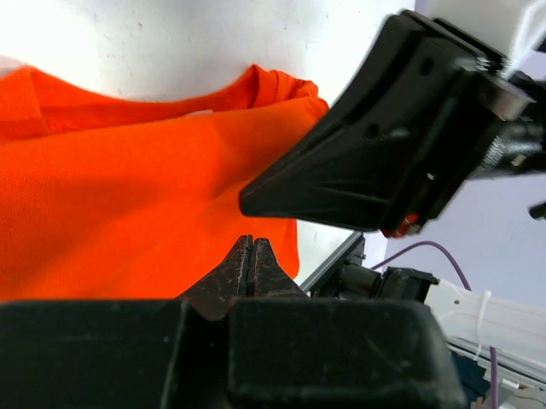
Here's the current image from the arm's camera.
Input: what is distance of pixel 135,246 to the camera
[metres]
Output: Around 0.181 metres.
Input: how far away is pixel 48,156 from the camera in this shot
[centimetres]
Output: The depth is 12.7 centimetres.
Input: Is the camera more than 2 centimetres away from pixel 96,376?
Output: yes
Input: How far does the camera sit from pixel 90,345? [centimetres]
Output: Maybe 3.2 centimetres.
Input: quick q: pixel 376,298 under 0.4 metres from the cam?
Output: no
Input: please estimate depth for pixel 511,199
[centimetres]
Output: It's roughly 62.5 centimetres from the lens.
